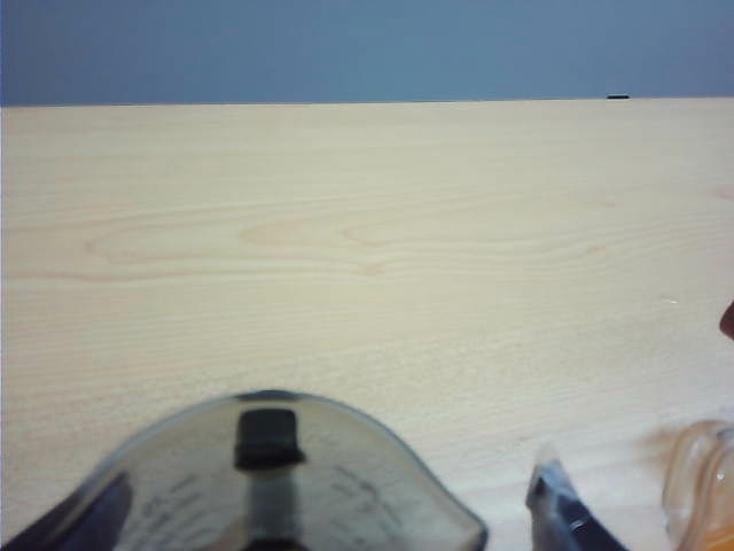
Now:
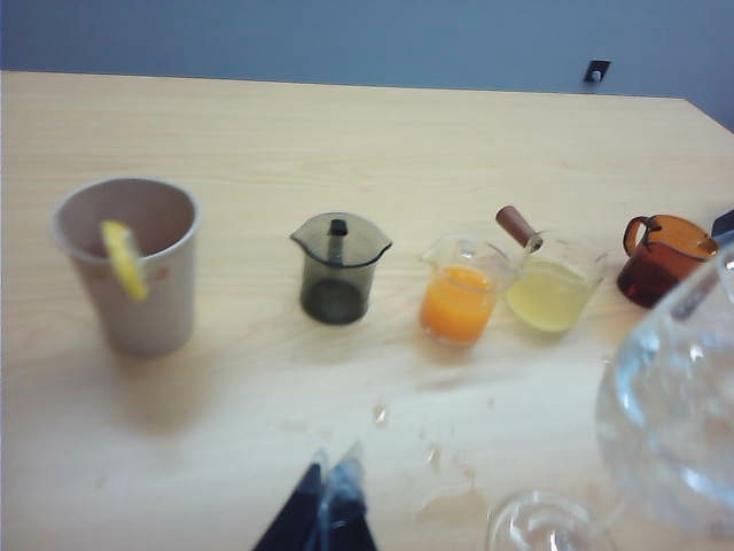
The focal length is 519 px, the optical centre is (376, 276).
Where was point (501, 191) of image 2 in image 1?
[639, 249]
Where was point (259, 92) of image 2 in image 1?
[181, 119]
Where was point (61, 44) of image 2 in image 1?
out of view
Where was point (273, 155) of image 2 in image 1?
[182, 217]
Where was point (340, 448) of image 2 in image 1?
out of view
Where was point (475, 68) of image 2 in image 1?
hidden
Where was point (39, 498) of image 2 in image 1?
out of view
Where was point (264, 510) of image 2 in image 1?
out of view
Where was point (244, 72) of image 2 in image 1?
hidden
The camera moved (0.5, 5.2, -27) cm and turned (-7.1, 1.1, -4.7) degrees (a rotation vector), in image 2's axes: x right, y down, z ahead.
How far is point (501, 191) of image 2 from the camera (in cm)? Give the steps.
Match in image 1: (639, 249)
Lens distortion: small
Corrected for the turn = (639, 249) rotated by (7.1, -1.1, 4.7) degrees = (634, 206)
Disparity in x = 634 - 501 = 133 px
Pixels from centre = 634 - 376 = 258 px
Depth = (focal length * move right - pixels from centre * move ahead) / disparity = (519 * 0.5 - 258 * (-27)) / 133 = (259.5 - (-6966)) / 133 = 7225.5 / 133 = 54.3 cm
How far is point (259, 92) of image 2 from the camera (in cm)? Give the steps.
Match in image 1: (181, 119)
Lens distortion: small
Corrected for the turn = (181, 119) rotated by (7.1, -1.1, 4.7) degrees = (177, 27)
Disparity in x = 177 - 259 = -82 px
Pixels from centre = 177 - 376 = -199 px
Depth = (focal length * move right - pixels from centre * move ahead) / disparity = (519 * 0.5 - (-199) * (-27)) / (-82) = (259.5 - 5373) / (-82) = -5113.5 / (-82) = 62.4 cm
